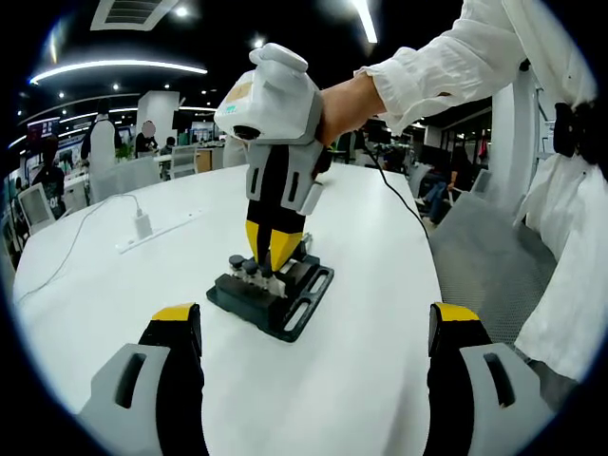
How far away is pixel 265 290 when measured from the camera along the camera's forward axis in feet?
0.698

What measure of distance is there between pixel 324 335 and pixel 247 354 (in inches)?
3.58

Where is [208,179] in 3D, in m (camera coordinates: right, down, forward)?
(-0.570, -0.242, 0.998)

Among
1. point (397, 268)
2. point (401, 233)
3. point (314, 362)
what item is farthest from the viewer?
point (401, 233)

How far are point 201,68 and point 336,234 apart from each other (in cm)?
544.7

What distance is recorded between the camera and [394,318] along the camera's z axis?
0.233 metres

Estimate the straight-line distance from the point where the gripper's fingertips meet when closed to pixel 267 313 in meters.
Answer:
0.096

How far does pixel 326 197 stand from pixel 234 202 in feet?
1.134

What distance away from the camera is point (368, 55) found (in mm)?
2804

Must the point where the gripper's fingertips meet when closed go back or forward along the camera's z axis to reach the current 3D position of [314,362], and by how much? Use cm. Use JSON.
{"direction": "forward", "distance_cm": 5.7}

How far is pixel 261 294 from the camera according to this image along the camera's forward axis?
8.07 inches

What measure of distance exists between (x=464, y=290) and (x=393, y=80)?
12.85 inches

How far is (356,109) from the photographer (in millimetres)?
171

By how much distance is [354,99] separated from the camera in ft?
0.544

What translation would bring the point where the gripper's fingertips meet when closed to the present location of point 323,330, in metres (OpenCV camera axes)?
(0.012, 0.070, 0.100)

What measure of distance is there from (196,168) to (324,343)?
138.35 inches

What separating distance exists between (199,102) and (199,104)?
69 millimetres

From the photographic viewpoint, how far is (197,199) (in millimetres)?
653

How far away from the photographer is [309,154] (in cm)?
16.2

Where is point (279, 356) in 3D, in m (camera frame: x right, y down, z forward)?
(-0.033, 0.141, 0.175)

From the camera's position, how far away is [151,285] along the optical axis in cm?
23.0

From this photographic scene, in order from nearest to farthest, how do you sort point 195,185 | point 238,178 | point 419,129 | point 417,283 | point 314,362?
point 314,362
point 417,283
point 195,185
point 238,178
point 419,129

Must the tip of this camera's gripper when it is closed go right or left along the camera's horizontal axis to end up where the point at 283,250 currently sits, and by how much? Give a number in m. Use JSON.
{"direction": "left", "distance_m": 0.029}

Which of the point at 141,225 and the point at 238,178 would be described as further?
the point at 238,178

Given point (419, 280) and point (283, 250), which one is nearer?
point (283, 250)

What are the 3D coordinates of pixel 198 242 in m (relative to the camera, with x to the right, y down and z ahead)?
(-0.238, 0.043, 0.376)

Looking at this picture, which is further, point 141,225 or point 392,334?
point 141,225
